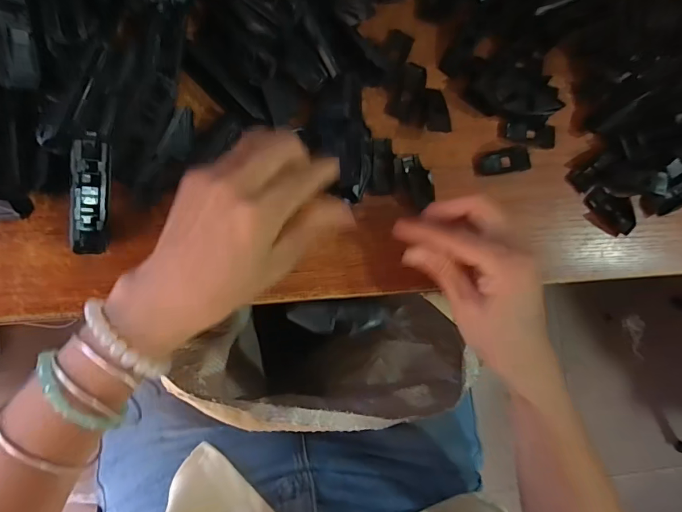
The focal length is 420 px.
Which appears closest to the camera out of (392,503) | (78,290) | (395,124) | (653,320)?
(78,290)

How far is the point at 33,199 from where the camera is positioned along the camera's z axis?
26.9 cm

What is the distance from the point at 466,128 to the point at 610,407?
0.992 meters

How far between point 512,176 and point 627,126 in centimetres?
9.7

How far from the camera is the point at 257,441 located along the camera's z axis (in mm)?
402

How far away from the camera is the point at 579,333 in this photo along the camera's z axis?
101.1 centimetres

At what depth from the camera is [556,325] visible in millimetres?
1028

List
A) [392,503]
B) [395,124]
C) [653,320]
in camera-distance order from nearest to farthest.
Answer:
[395,124] < [392,503] < [653,320]

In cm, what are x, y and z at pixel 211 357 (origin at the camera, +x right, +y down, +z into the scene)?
(-12.1, 9.5, 39.3)

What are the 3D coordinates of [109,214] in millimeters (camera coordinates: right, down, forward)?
(-146, -26, 264)

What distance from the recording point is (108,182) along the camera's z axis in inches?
10.29

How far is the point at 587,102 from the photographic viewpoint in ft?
1.119

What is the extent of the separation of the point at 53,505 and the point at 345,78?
30.9 centimetres

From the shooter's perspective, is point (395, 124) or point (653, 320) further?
point (653, 320)

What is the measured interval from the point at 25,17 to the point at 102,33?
0.038 meters

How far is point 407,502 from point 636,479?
0.958 metres

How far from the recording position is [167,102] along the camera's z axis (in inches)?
10.36

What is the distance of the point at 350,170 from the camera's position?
280 mm

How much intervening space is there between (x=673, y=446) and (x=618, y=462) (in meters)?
0.134

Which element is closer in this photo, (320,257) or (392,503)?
(320,257)

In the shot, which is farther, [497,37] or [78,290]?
[497,37]

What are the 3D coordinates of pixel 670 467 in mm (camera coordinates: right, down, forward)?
(747, 480, 978)

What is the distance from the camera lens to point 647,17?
0.307 metres
